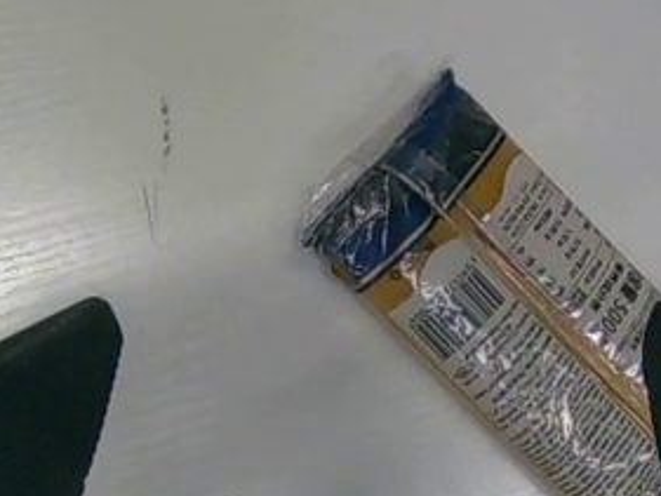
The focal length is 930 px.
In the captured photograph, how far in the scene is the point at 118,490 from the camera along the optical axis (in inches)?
12.08

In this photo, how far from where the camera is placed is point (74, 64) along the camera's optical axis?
12.27 inches

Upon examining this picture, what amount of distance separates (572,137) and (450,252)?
3.28 inches

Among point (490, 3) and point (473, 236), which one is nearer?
point (473, 236)

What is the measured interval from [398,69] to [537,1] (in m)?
0.068

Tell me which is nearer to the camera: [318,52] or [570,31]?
[318,52]

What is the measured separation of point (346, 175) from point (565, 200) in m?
0.081

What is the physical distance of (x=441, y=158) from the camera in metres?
0.319

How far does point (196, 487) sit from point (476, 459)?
0.333 ft

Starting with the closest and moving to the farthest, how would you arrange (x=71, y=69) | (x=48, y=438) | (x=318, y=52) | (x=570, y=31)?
(x=48, y=438)
(x=71, y=69)
(x=318, y=52)
(x=570, y=31)

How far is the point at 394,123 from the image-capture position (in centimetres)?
34.0

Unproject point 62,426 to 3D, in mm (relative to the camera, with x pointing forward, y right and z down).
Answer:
(130, -36, 24)

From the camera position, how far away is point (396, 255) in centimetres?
31.5

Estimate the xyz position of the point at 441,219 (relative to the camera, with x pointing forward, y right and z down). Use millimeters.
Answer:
(317, 39, -10)

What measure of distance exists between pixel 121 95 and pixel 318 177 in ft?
0.239

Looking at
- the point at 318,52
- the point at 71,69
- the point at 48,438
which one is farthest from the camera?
the point at 318,52

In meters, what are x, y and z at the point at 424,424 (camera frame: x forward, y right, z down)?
(0.336, 0.035, 0.064)

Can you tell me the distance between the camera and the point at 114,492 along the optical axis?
30.7cm

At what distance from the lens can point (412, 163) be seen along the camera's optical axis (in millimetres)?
318

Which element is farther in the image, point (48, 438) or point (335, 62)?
point (335, 62)

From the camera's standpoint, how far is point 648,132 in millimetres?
370

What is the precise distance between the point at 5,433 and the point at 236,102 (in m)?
0.225

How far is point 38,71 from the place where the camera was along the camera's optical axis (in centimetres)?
30.8
